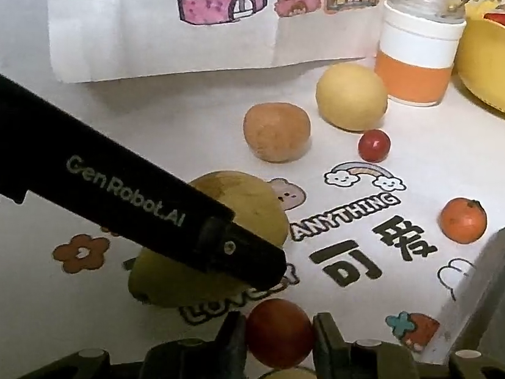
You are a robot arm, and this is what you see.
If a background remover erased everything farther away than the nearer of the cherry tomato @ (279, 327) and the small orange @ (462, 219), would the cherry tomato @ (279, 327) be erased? no
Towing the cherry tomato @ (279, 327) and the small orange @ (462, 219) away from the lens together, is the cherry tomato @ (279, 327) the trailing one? yes
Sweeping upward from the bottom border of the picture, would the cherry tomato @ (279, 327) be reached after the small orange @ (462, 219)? no
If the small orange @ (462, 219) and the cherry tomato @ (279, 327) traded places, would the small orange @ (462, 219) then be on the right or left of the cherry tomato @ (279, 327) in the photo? left
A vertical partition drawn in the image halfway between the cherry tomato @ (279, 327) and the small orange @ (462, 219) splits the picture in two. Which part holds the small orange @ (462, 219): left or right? right
